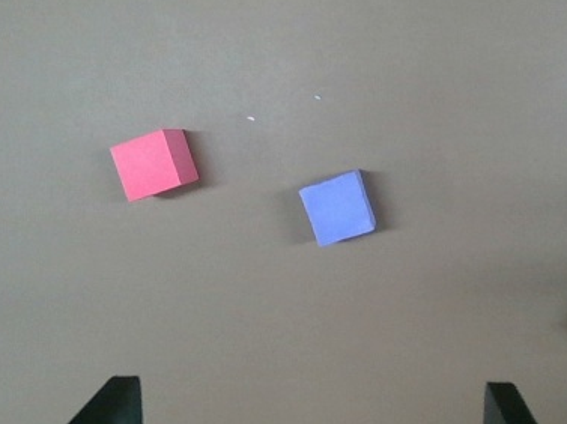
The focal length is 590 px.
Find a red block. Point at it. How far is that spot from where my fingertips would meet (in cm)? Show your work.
Where the fingertips would meet: at (314, 411), depth ≈ 16.4 cm
Red block: at (154, 164), depth ≈ 59.3 cm
Forward = object depth − fingertip depth = 59.3 − 16.4 = 42.9 cm
Right of the fingertips ≈ -19.0 cm
Down from the fingertips ≈ -9.0 cm
Distance = √(forward² + right² + down²) = √(42.9² + (-19.0)² + (-9.0)²) = 47.8 cm
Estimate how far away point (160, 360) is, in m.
0.679
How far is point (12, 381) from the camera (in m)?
0.693
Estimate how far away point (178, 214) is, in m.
0.660
